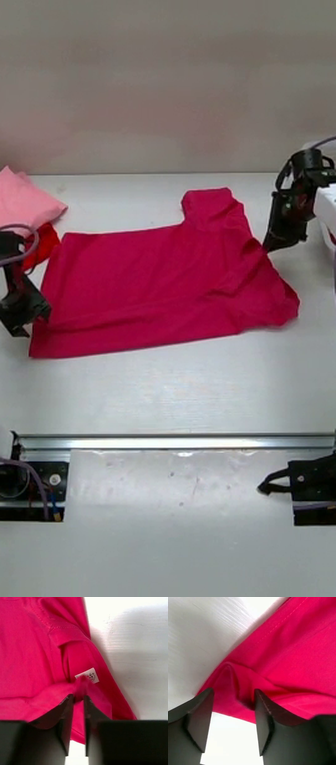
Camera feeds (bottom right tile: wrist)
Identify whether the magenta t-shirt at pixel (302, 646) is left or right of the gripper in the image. right
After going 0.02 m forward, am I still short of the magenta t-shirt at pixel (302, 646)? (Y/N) Y.
